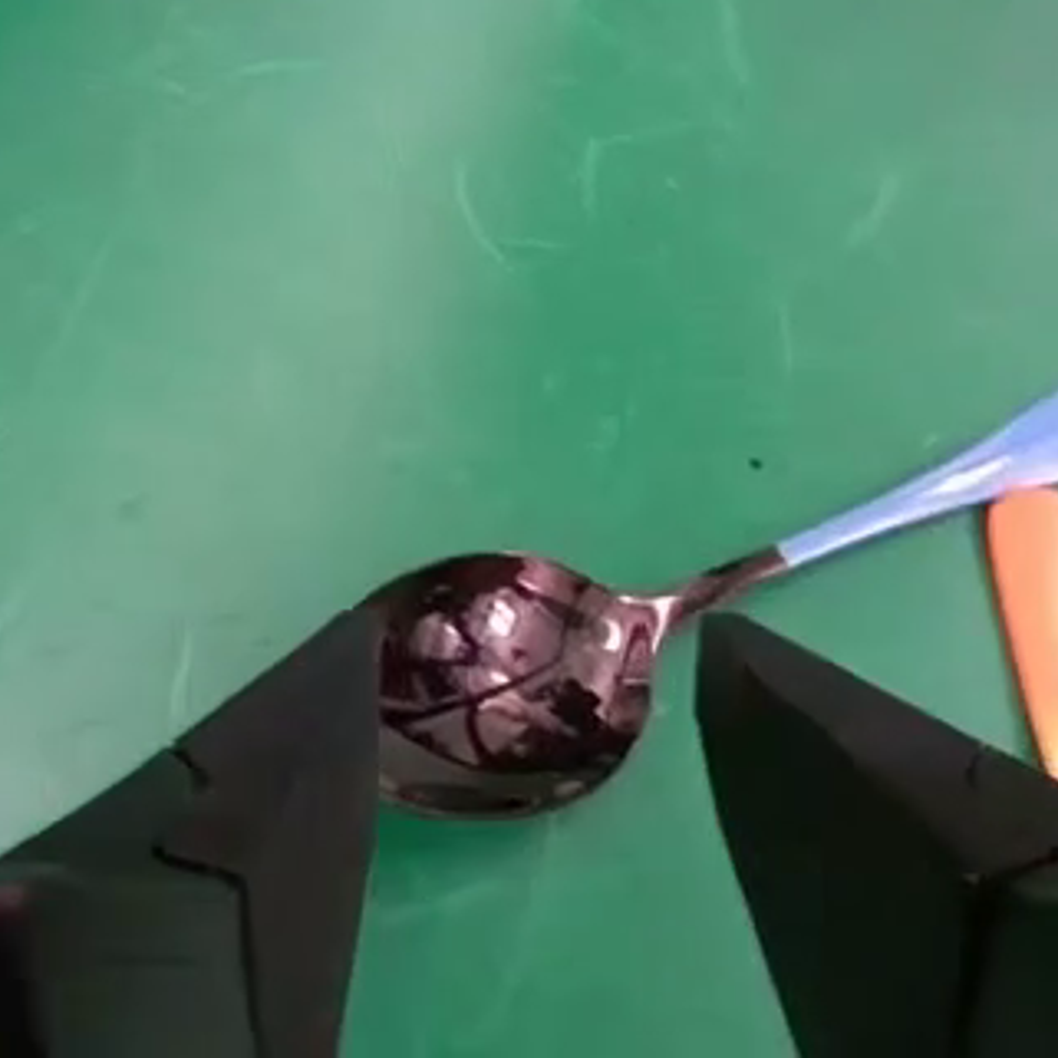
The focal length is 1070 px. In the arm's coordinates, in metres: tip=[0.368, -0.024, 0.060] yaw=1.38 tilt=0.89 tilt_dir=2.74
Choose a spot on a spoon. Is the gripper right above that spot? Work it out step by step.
Spoon: pixel (515, 644)
Spot straight below the gripper: (472, 732)
Error right in the image ≈ 0.005 m
Error up in the image ≈ 0.011 m
Image right, in the arm's axes = (cos(yaw), sin(yaw)) = (cos(1.38), sin(1.38)) = (0.190, 0.982)
Image up, in the arm's axes = (-sin(yaw), cos(yaw)) = (-0.982, 0.190)
Move = error right · image right + error up · image up = 0.005 · (0.190, 0.982) + 0.011 · (-0.982, 0.190) = (-0.010, 0.007) m
New position = tip + move = (0.368, -0.024) + (-0.010, 0.007) = (0.358, -0.017) m
Distance to move = √((-0.010)² + 0.007²) = 0.012 m
Lined up (within 0.02 m)? 0.012 < 0.02, so yes
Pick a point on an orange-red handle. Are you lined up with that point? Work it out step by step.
Orange-red handle: pixel (1036, 525)
Spot straight below the gripper: (472, 732)
Error right in the image ≈ 0.121 m
Error up in the image ≈ 0.055 m
Image right, in the arm's axes = (cos(yaw), sin(yaw)) = (cos(1.38), sin(1.38)) = (0.190, 0.982)
Image up, in the arm's axes = (-sin(yaw), cos(yaw)) = (-0.982, 0.190)
Move = error right · image right + error up · image up = 0.121 · (0.190, 0.982) + 0.055 · (-0.982, 0.190) = (-0.031, 0.129) m
New position = tip + move = (0.368, -0.024) + (-0.031, 0.129) = (0.337, 0.105) m
Distance to move = √((-0.031)² + 0.129²) = 0.133 m
Lined up (within 0.02 m)? 0.133 ≥ 0.02, so no
